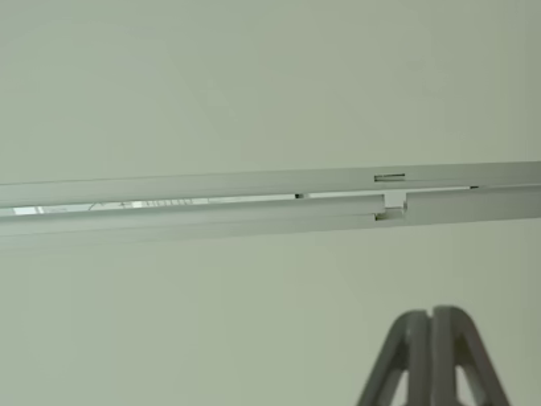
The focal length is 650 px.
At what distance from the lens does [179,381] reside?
3.035ft

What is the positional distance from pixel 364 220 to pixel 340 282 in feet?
0.308

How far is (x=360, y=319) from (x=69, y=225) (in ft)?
1.201

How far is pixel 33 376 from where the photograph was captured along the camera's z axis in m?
0.949

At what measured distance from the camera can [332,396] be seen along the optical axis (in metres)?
0.905

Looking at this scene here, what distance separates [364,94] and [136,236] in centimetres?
32.1

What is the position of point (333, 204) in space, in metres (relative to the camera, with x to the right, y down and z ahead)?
(0.076, 0.002, 0.770)

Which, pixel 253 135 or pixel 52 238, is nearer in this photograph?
pixel 253 135

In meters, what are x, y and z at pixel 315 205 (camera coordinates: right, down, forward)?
(0.055, 0.004, 0.774)

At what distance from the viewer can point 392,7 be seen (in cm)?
65.9

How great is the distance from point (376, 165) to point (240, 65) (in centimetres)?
17.9

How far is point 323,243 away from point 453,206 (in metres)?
0.163

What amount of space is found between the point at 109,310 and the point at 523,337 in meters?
0.541

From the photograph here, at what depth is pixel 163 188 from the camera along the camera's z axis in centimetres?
79.3

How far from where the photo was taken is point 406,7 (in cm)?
65.7

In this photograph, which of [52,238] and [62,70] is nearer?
[62,70]

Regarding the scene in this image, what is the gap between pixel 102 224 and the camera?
821mm

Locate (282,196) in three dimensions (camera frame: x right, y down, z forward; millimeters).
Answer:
(17, -6, 776)

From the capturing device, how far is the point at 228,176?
30.48 inches

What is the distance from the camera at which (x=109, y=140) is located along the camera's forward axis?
0.777m
